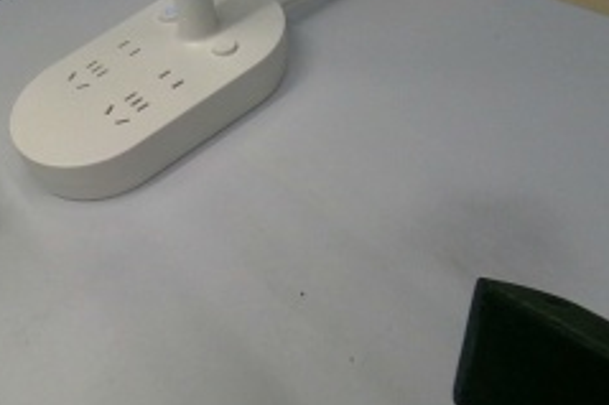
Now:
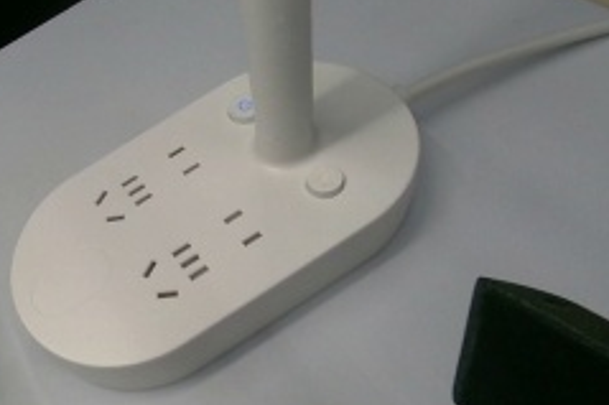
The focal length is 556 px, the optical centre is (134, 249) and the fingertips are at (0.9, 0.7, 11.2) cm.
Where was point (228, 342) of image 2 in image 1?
[166, 156]
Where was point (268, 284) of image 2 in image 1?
[190, 106]
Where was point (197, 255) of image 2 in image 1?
[141, 98]
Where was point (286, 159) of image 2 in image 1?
[198, 36]
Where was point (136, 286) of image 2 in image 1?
[100, 120]
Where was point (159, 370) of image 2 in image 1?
[118, 174]
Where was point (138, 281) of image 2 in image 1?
[102, 117]
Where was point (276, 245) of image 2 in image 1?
[194, 85]
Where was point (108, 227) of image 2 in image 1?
[78, 92]
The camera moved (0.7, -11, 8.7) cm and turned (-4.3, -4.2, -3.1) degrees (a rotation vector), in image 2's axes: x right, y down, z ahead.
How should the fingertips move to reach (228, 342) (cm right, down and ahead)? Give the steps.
Match in image 1: (166, 156)
Lens distortion: small
Corrected for the turn = (166, 156) rotated by (4.3, 4.2, 3.1) degrees = (214, 115)
Disparity in y = 115 - 342 = -227 px
Pixels from centre = 115 - 249 = -134 px
Depth = (focal length × move down - pixels from centre × move ahead) / disparity = (556 × (-11) - (-134) × 8.7) / (-227) = (-6116 - (-1165.8)) / (-227) = -4950.2 / (-227) = 21.8 cm
Right of the camera = (x - centre x) × depth / focal length = (228 - 134) × 21.8 / 556 = 3.7 cm
Down from the camera = (y - centre y) × depth / focal length = (342 - 249) × 21.8 / 556 = 3.6 cm
Offset = (right, down, depth) - fingertips = (3.7, 3.6, 21.8) - (0.9, 0.7, 11.2) = (2.8, 2.9, 10.6) cm
Would the fingertips close on that exact spot? no
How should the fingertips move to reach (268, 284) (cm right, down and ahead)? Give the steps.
Match in image 1: (190, 106)
Lens distortion: small
Corrected for the turn = (190, 106) rotated by (4.3, 4.2, 3.1) degrees = (242, 63)
Disparity in y = 63 - 284 = -221 px
Pixels from centre = 63 - 249 = -186 px
Depth = (focal length × move down - pixels from centre × move ahead) / disparity = (556 × (-11) - (-186) × 8.7) / (-221) = (-6116 - (-1618.2)) / (-221) = -4497.8 / (-221) = 20.4 cm
Right of the camera = (x - centre x) × depth / focal length = (268 - 134) × 20.4 / 556 = 4.9 cm
Down from the camera = (y - centre y) × depth / focal length = (284 - 249) × 20.4 / 556 = 1.3 cm
Offset = (right, down, depth) - fingertips = (4.9, 1.3, 20.4) - (0.9, 0.7, 11.2) = (4.0, 0.6, 9.2) cm
Would the fingertips close on that exact spot? no
